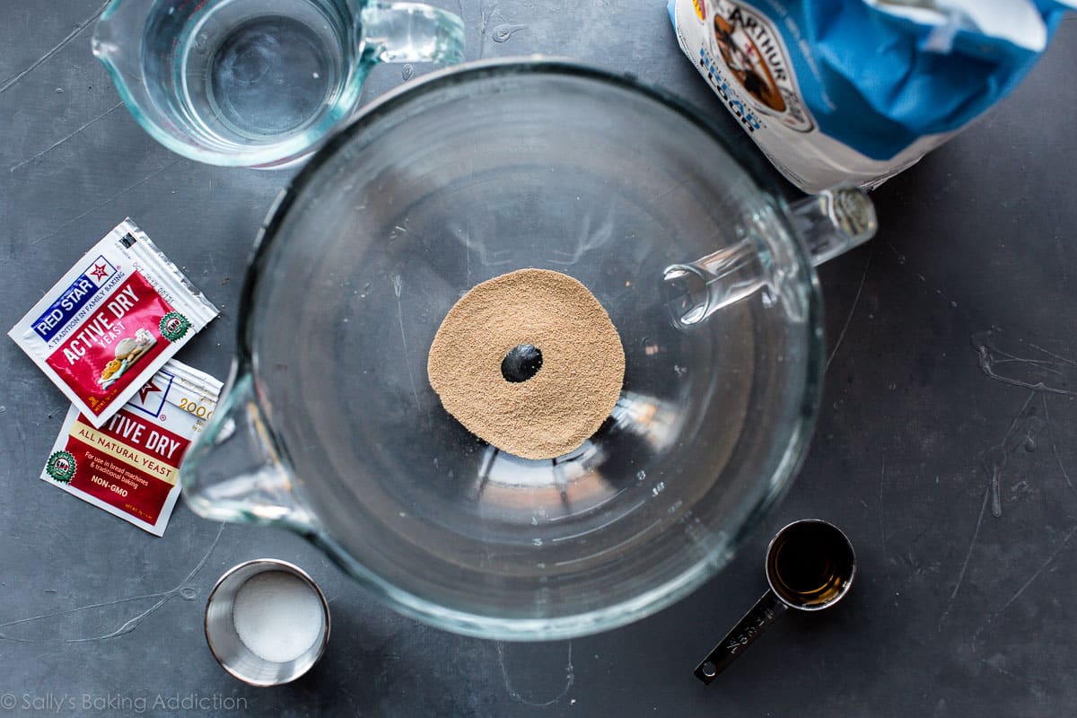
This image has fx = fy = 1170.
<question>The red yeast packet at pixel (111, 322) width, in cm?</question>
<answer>approx. 6.3 cm</answer>
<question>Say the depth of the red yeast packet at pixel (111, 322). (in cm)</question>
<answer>approx. 55.7 cm</answer>
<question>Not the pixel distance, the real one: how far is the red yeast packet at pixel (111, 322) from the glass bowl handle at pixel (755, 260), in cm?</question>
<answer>approx. 30.3 cm</answer>
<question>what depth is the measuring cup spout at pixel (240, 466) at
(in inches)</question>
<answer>approx. 17.8 in</answer>
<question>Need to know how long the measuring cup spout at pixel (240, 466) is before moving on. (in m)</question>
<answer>approx. 0.060 m</answer>
